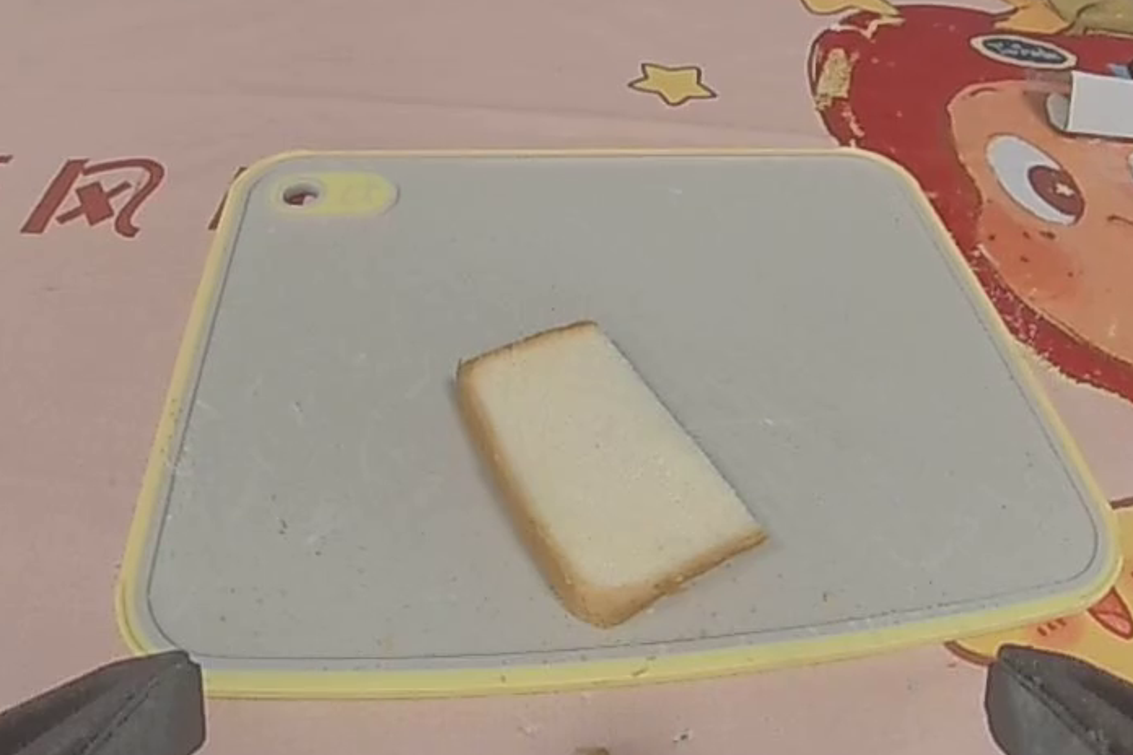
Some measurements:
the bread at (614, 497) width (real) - 4.8 centimetres
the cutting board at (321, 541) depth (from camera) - 19.8 centimetres
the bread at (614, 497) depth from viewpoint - 19.9 centimetres
